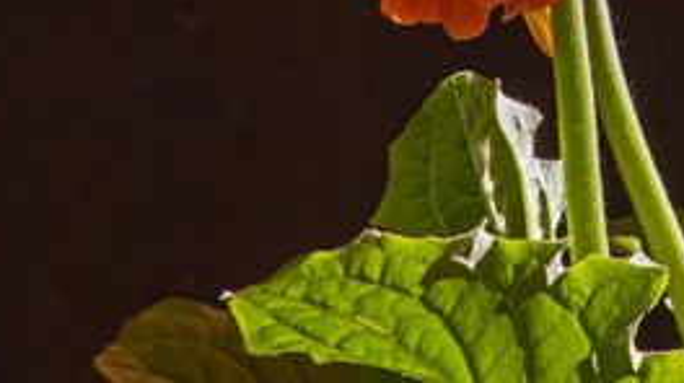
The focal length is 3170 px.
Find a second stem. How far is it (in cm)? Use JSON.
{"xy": [646, 179], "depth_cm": 61.9}
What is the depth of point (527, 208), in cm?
71.1
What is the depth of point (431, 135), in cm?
72.3
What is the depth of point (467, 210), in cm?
71.1
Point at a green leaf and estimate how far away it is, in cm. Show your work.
Location: (470, 166)
Edge pixels: (389, 161), (560, 172)
Apparent span = √((560 - 389)² + (172 - 161)²) = 171 px
Real span ≈ 3.9 cm
Distance from the camera = focal length × real span / apparent span = 3170 × 3.9 / 171 = 72.3 cm
